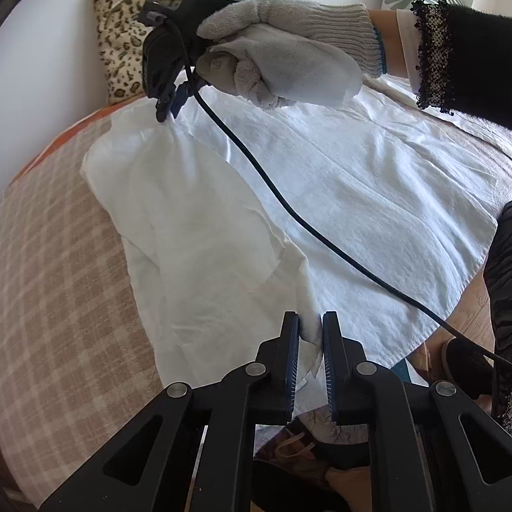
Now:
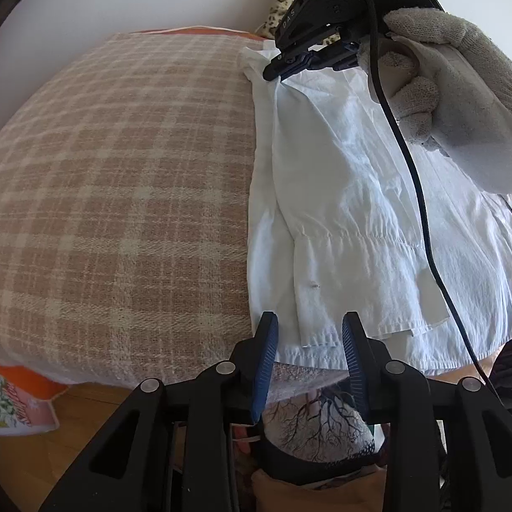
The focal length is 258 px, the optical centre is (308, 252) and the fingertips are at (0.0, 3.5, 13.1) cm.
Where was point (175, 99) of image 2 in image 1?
[62, 225]
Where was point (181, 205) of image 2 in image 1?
[96, 312]
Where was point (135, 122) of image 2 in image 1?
[48, 266]
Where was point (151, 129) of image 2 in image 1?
[58, 264]
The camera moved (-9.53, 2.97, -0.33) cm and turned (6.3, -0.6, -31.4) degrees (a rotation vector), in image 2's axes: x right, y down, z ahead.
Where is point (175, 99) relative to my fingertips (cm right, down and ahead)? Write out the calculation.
In image 1: (62, 225)
Lens distortion: too large to triangulate
Estimated depth ~ 19.5 cm
Right of the camera ~ -13.0 cm
Down from the camera ~ -15.0 cm
Offset = (right, down, depth) - fingertips = (-13.0, -15.0, 19.5) - (0.0, 3.5, 13.1) = (-13.0, -18.5, 6.4) cm
Is that point where the fingertips would close? no
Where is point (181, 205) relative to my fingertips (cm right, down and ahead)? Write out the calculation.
In image 1: (96, 312)
Lens distortion: too large to triangulate
Estimated depth ~ 14.1 cm
Right of the camera ~ -7.7 cm
Down from the camera ~ -2.8 cm
Offset = (right, down, depth) - fingertips = (-7.7, -2.8, 14.1) - (0.0, 3.5, 13.1) = (-7.7, -6.3, 1.0) cm
Is that point where the fingertips would close? no
